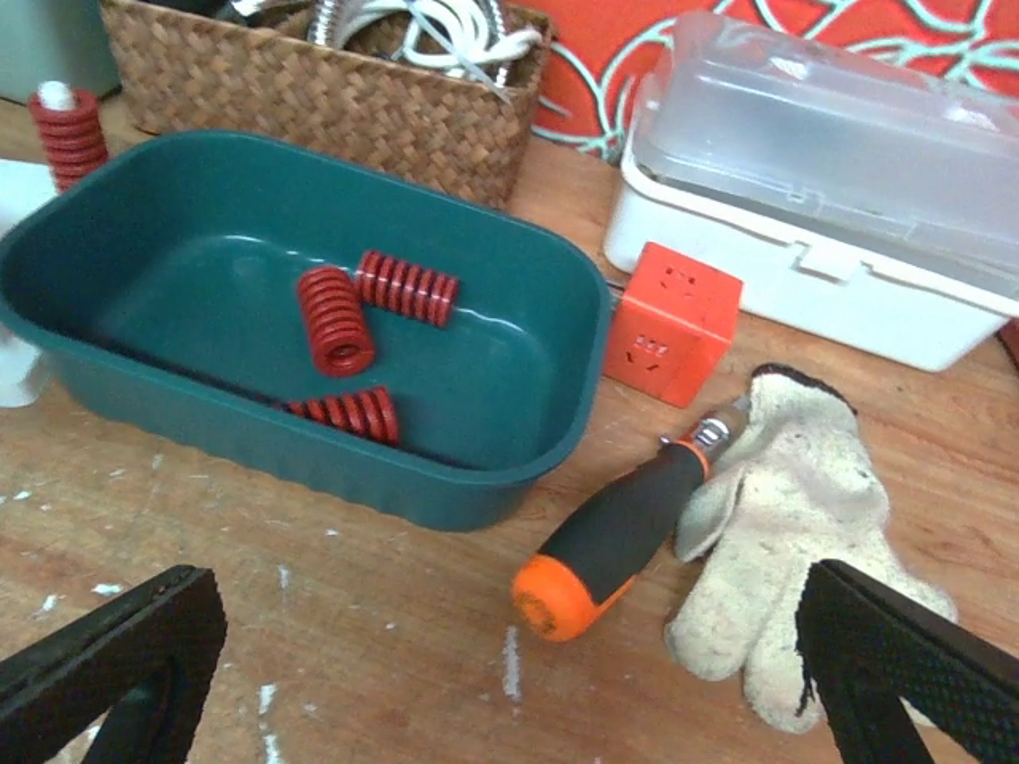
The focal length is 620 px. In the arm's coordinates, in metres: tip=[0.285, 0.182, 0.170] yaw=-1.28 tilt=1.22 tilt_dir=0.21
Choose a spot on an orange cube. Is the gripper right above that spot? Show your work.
Orange cube: at (671, 323)
Where the gripper would land: below the picture
Gap right in the picture ≈ 0.104 m
Gap up in the picture ≈ 0.192 m
Picture right, in the arm's axes = (cos(yaw), sin(yaw)) = (cos(-1.28), sin(-1.28)) = (0.287, -0.958)
Picture up, in the arm's axes = (-sin(yaw), cos(yaw)) = (0.958, 0.287)
Move = gap right × picture right + gap up × picture up = 0.104 × (0.287, -0.958) + 0.192 × (0.958, 0.287) = (0.214, -0.045) m
Goal = tip + move = (0.285, 0.182) + (0.214, -0.045) = (0.499, 0.137) m
Length of the move = √(0.214² + (-0.045)²) = 0.219 m
Lined up (within 0.02 m)? 0.219 ≥ 0.02, so no
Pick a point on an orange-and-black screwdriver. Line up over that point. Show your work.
Orange-and-black screwdriver: at (629, 524)
Where the gripper would land: below the picture
Gap right in the picture ≈ 0.075 m
Gap up in the picture ≈ 0.088 m
Picture right, in the arm's axes = (cos(yaw), sin(yaw)) = (cos(-1.28), sin(-1.28)) = (0.287, -0.958)
Picture up, in the arm's axes = (-sin(yaw), cos(yaw)) = (0.958, 0.287)
Move = gap right × picture right + gap up × picture up = 0.075 × (0.287, -0.958) + 0.088 × (0.958, 0.287) = (0.106, -0.047) m
Goal = tip + move = (0.285, 0.182) + (0.106, -0.047) = (0.391, 0.135) m
Length of the move = √(0.106² + (-0.047)²) = 0.116 m
Lined up already (within 0.02 m)? 0.116 ≥ 0.02, so no
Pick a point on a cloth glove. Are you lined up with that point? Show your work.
Cloth glove: at (788, 524)
Where the gripper would land: below the picture
Gap right in the picture ≈ 0.151 m
Gap up in the picture ≈ 0.098 m
Picture right, in the arm's axes = (cos(yaw), sin(yaw)) = (cos(-1.28), sin(-1.28)) = (0.287, -0.958)
Picture up, in the arm's axes = (-sin(yaw), cos(yaw)) = (0.958, 0.287)
Move = gap right × picture right + gap up × picture up = 0.151 × (0.287, -0.958) + 0.098 × (0.958, 0.287) = (0.137, -0.117) m
Goal = tip + move = (0.285, 0.182) + (0.137, -0.117) = (0.422, 0.065) m
Length of the move = √(0.137² + (-0.117)²) = 0.180 m
Lined up (within 0.02 m)? 0.180 ≥ 0.02, so no
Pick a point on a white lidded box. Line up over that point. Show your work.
White lidded box: at (828, 209)
Where the gripper would land: below the picture
Gap right in the picture ≈ 0.200 m
Gap up in the picture ≈ 0.274 m
Picture right, in the arm's axes = (cos(yaw), sin(yaw)) = (cos(-1.28), sin(-1.28)) = (0.287, -0.958)
Picture up, in the arm's axes = (-sin(yaw), cos(yaw)) = (0.958, 0.287)
Move = gap right × picture right + gap up × picture up = 0.200 × (0.287, -0.958) + 0.274 × (0.958, 0.287) = (0.320, -0.113) m
Goal = tip + move = (0.285, 0.182) + (0.320, -0.113) = (0.605, 0.069) m
Length of the move = √(0.320² + (-0.113)²) = 0.339 m
Lined up already (within 0.02 m)? 0.339 ≥ 0.02, so no
